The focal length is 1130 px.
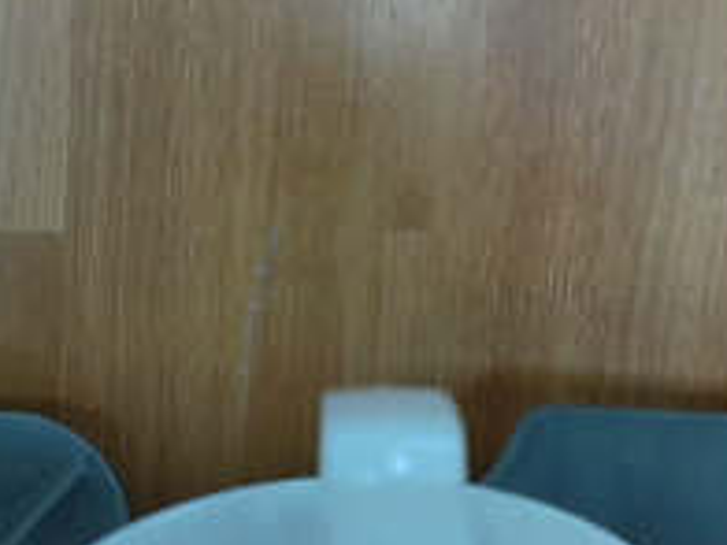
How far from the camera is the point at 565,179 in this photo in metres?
0.229

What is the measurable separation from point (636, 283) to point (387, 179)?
0.180 feet

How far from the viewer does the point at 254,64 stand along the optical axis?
22.1cm

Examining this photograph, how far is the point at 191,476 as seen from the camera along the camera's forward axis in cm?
23.3

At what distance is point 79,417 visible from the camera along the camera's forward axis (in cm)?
22.9

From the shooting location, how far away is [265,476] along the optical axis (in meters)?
0.234

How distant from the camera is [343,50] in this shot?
22.2cm

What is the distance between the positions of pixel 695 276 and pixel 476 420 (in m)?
0.053

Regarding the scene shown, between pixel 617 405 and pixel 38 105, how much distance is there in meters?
0.131

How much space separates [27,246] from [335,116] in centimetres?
6.6

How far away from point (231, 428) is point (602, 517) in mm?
75

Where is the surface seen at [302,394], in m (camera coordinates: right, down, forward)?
(-0.013, 0.025, 0.232)

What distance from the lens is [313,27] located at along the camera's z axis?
0.220 meters

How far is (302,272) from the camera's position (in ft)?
0.748

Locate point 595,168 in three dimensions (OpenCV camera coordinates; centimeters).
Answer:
(4.6, -2.1, 22.9)

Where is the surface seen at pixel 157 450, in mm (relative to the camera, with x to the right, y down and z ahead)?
(-42, 37, 231)

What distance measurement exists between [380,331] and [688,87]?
78mm

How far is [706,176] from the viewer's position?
0.231m
